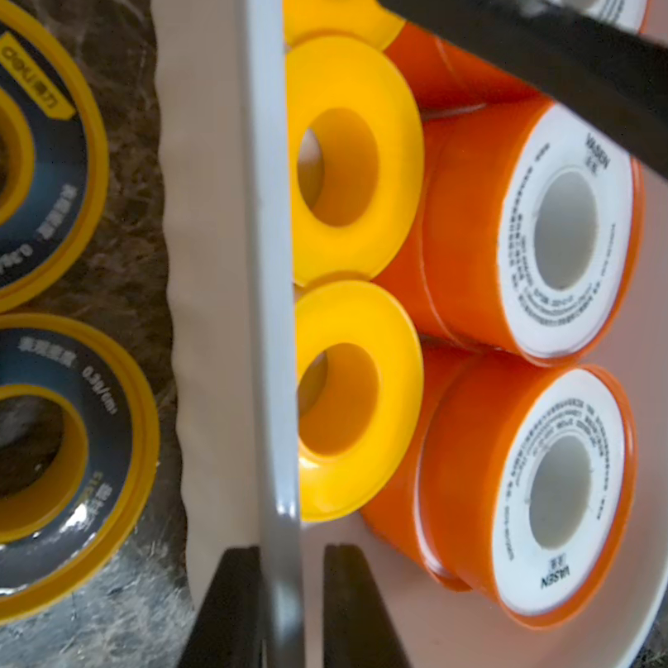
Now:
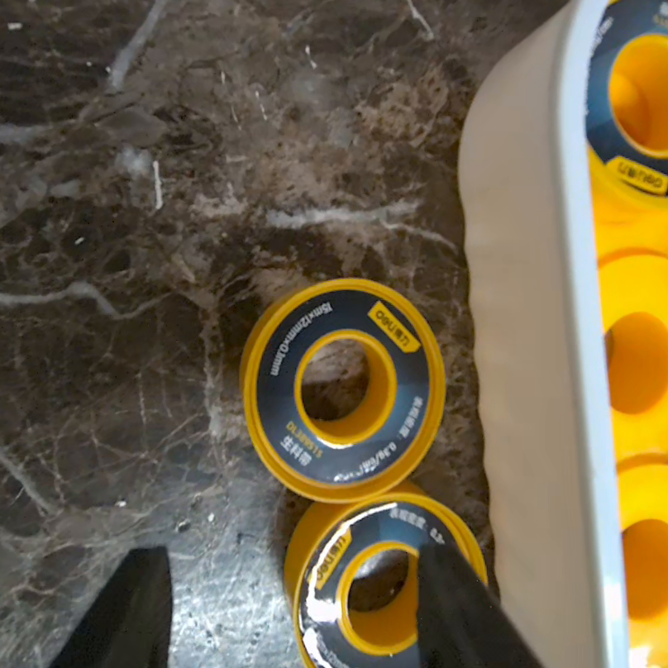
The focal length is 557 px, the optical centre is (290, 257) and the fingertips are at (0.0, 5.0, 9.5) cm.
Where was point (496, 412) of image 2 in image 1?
[180, 220]
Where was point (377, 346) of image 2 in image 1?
[3, 100]
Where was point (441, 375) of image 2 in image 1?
[107, 163]
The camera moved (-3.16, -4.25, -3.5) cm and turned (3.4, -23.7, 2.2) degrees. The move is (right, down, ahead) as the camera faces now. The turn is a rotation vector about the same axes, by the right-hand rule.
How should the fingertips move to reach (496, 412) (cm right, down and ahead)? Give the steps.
In image 1: (180, 220)
Lens distortion: small
Without the rotation = (180, 220) rotated by (-3.4, 23.7, -2.2) degrees = (413, 253)
Disparity in y = 253 - 412 = -159 px
Pixels from centre = 253 - 257 = -4 px
Depth = (focal length * move down - pixels from centre * move ahead) / disparity = (557 * (-4.25) - (-4) * (-3.5)) / (-159) = (-2367.25 - 14) / (-159) = -2381.25 / (-159) = 15.0 cm
Right of the camera: about 5.6 cm
Down from the camera: about 3.9 cm
Offset = (right, down, depth) - fingertips = (5.6, 3.9, 15.0) - (0.0, 5.0, 9.5) = (5.6, -1.1, 5.5) cm
Is that point where the fingertips would close? no
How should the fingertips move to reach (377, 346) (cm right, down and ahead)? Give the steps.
In image 1: (3, 100)
Lens distortion: small
Without the rotation = (3, 100) rotated by (-3.4, 23.7, -2.2) degrees = (253, 156)
Disparity in y = 156 - 346 = -190 px
Pixels from centre = 156 - 257 = -101 px
Depth = (focal length * move down - pixels from centre * move ahead) / disparity = (557 * (-4.25) - (-101) * (-3.5)) / (-190) = (-2367.25 - 353.5) / (-190) = -2720.75 / (-190) = 14.3 cm
Right of the camera = (x - centre x) * depth / focal length = (377 - 290) * 14.3 / 557 = 2.2 cm
Down from the camera = (y - centre y) * depth / focal length = (346 - 257) * 14.3 / 557 = 2.3 cm
Offset = (right, down, depth) - fingertips = (2.2, 2.3, 14.3) - (0.0, 5.0, 9.5) = (2.2, -2.7, 4.8) cm
Is that point where the fingertips would close? no
